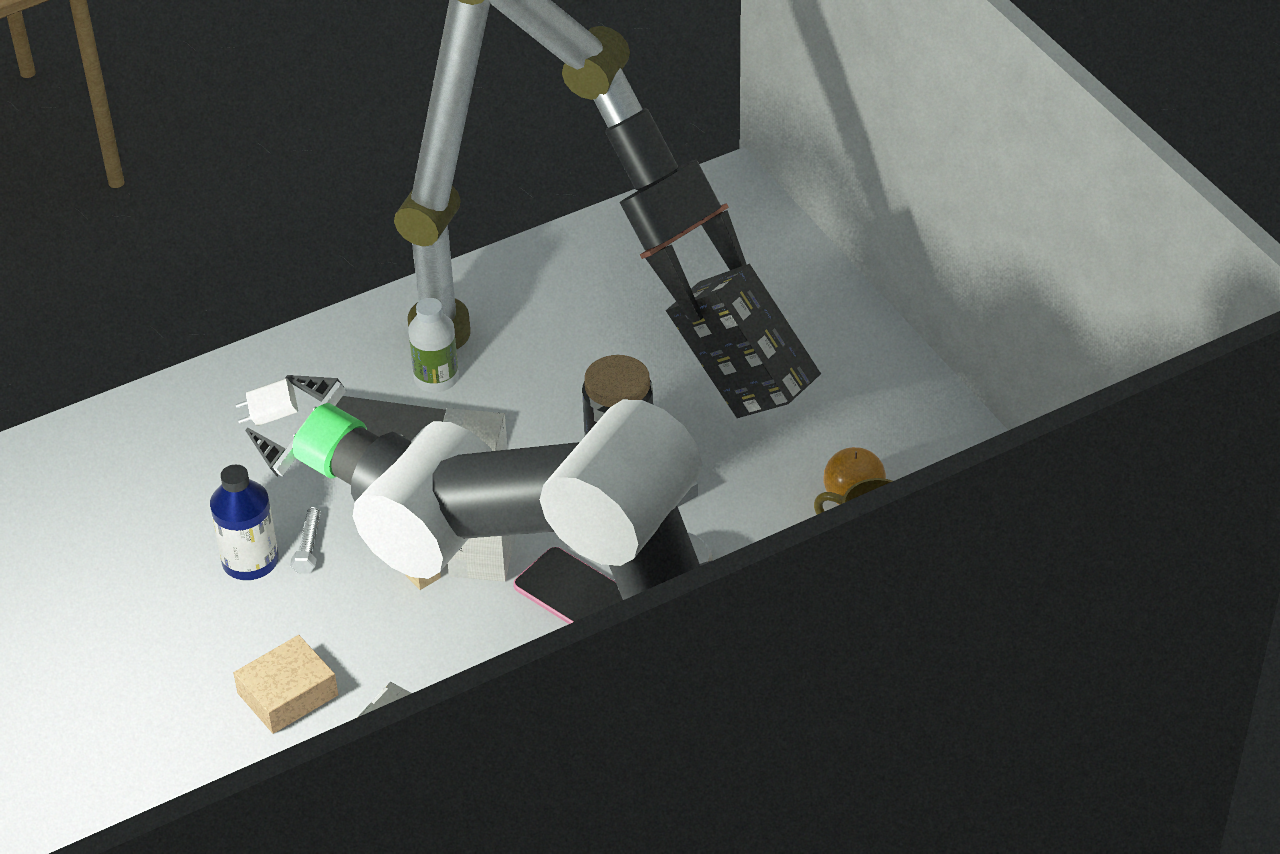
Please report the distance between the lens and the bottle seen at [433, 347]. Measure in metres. 3.13
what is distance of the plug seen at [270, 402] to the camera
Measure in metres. 2.74
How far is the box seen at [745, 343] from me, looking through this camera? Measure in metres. 2.98
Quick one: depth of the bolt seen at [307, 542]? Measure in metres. 3.00
